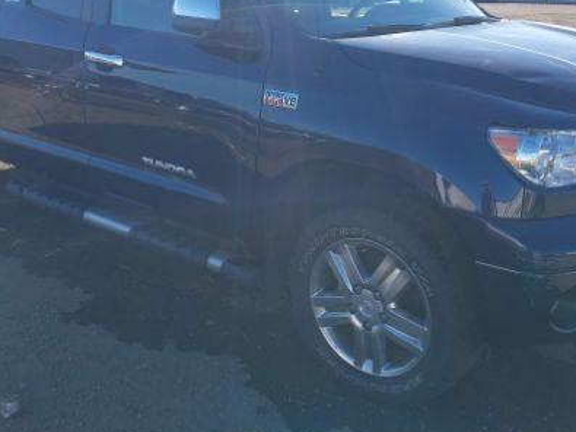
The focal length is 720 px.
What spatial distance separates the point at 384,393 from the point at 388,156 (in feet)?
3.46

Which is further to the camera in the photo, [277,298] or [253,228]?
[277,298]

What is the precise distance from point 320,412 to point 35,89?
8.40ft

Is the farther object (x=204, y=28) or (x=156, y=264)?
(x=156, y=264)

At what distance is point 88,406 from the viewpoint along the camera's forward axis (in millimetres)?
3166

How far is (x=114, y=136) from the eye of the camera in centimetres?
391

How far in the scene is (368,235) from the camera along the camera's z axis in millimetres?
2980

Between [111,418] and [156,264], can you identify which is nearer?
[111,418]

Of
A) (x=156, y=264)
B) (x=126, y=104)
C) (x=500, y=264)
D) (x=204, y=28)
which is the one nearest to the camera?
(x=500, y=264)

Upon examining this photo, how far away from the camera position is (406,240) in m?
2.87

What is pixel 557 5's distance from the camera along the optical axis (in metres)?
38.6

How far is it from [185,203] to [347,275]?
3.27ft

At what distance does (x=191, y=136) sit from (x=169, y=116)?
0.55ft

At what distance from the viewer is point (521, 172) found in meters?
2.62

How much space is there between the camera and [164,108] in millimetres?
3569

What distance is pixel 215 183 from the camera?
3.52m

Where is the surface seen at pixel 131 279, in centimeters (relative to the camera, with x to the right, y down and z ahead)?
(-94, 38, 438)

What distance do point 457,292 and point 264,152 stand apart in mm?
1032

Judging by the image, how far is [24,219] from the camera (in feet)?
17.5

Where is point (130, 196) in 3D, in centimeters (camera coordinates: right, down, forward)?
(-88, -11, 402)

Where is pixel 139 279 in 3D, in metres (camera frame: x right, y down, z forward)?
(-0.90, 0.38, 4.38)

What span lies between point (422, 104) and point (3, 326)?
2.49m

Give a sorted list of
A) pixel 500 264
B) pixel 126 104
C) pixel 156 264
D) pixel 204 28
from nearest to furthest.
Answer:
pixel 500 264 < pixel 204 28 < pixel 126 104 < pixel 156 264
